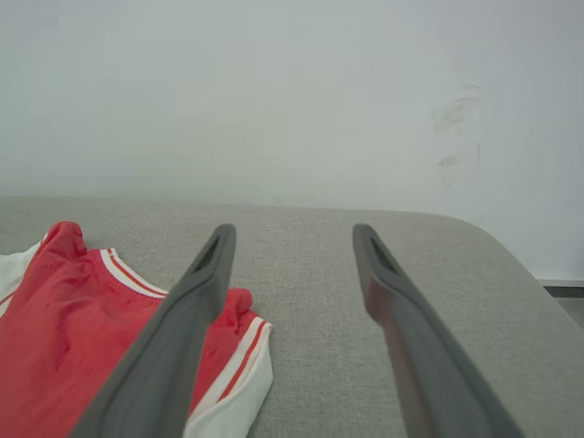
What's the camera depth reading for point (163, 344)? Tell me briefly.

Approximately 65 millimeters.

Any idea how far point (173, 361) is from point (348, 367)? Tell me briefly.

197 millimeters

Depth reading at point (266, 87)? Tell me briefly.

About 537 millimeters.

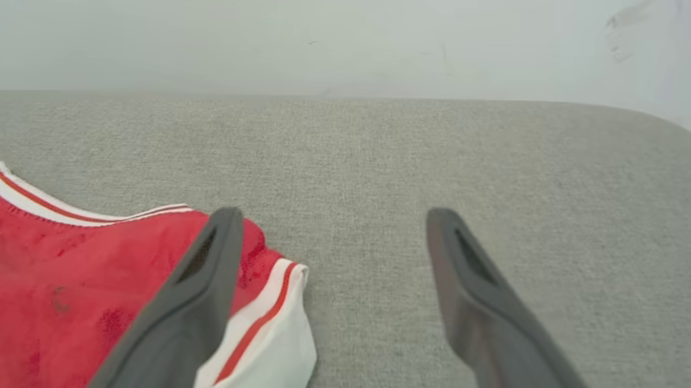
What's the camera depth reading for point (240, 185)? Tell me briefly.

Approximately 290 millimeters.

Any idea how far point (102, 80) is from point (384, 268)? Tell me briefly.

528 millimeters

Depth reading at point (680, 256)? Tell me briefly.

About 261 millimeters.

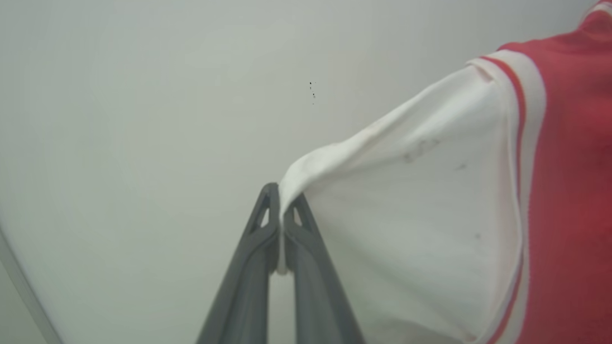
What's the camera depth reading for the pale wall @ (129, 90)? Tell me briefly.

Approximately 555 millimeters.

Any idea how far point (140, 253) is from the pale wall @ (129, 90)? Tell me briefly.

363 millimeters

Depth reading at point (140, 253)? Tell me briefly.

About 596 millimeters.

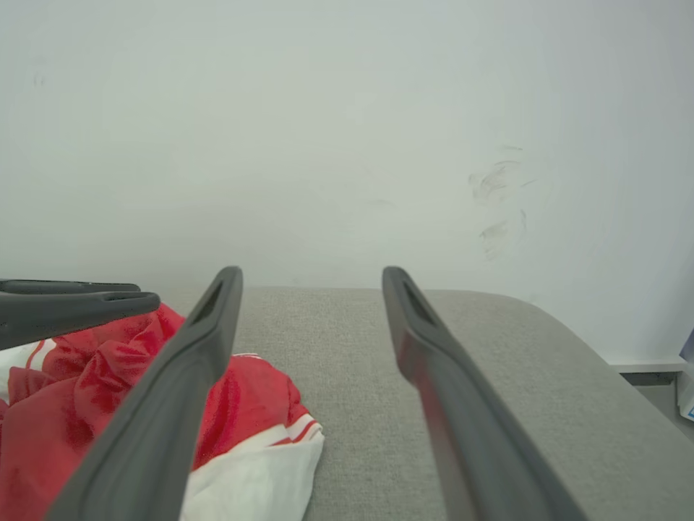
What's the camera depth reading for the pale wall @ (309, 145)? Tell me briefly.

Approximately 562 millimeters.

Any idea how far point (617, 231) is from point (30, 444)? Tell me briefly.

856 millimeters

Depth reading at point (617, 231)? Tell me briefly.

About 688 millimeters.

